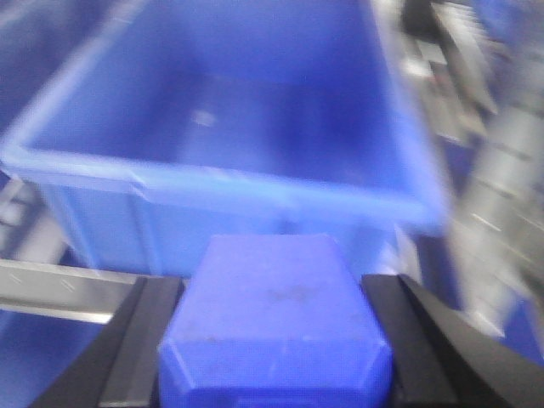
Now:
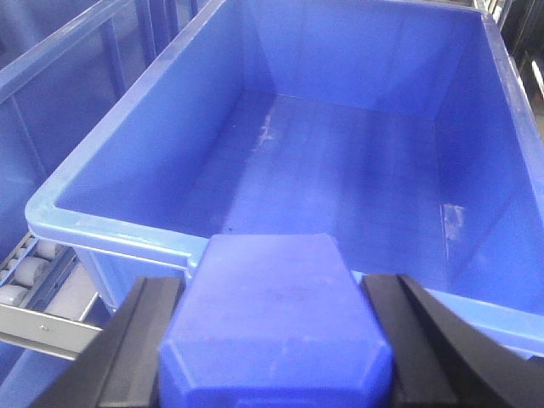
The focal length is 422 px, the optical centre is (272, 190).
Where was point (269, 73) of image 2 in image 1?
[199, 56]
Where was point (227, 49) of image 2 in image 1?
[158, 33]
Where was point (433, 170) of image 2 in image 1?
[340, 130]
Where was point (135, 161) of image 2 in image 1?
[85, 121]
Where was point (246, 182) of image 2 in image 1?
[184, 147]
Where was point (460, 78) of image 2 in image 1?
[356, 53]
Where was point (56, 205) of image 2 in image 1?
[25, 147]
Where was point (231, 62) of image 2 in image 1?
[163, 45]
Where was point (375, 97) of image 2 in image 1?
[292, 73]
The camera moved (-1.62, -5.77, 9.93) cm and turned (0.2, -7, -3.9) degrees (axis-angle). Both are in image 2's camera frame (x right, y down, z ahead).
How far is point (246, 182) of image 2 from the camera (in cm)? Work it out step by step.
Match in image 1: (184, 147)
Lens distortion: small
Without the rotation = (184, 147) rotated by (-0.2, 7, 3.9) degrees = (240, 145)
Shift in y = 145 - 182 = -37 px
Pixels from centre = 145 - 190 = -45 px
Depth = (focal length * move down - pixels from centre * move ahead) / shift = (422 * (-5.77) - (-45) * 9.93) / (-37) = (-2434.94 - (-446.85)) / (-37) = -1988.09 / (-37) = 53.7 cm
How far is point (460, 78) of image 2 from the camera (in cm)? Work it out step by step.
Match in image 1: (356, 53)
Lens distortion: small
Without the rotation = (356, 53) rotated by (-0.2, 7, 3.9) degrees = (421, 58)
Shift in x = 421 - 460 = -39 px
Pixels from centre = 421 - 272 = 149 px
Depth = (focal length * move right - pixels from centre * move ahead) / shift = (422 * (-1.62) - 149 * 9.93) / (-39) = (-683.64 - 1479.57) / (-39) = -2163.21 / (-39) = 55.5 cm
